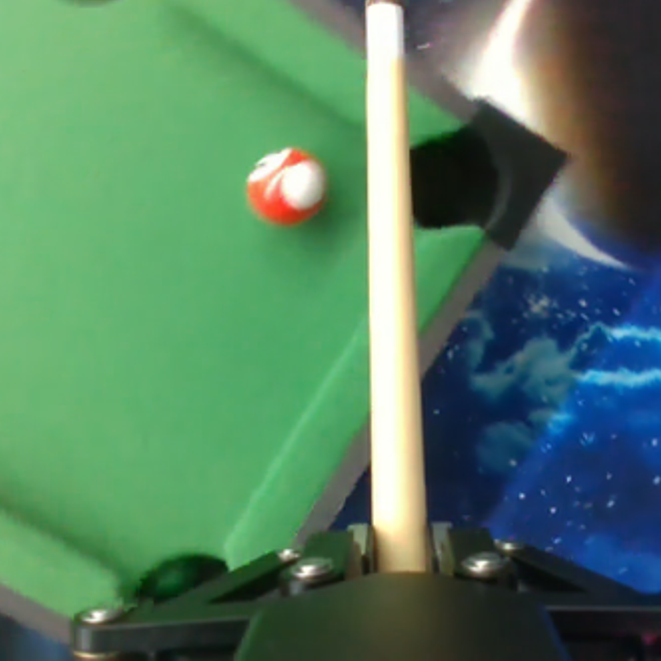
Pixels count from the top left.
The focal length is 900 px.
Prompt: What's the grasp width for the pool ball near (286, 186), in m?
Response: approximately 0.027 meters

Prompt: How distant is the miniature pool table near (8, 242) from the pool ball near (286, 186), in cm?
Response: approximately 10.0 centimeters

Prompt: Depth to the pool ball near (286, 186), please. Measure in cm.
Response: approximately 29.3 centimeters

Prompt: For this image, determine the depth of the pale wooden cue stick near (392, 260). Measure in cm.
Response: approximately 18.4 centimeters

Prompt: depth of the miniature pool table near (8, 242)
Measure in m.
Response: approximately 0.309 meters

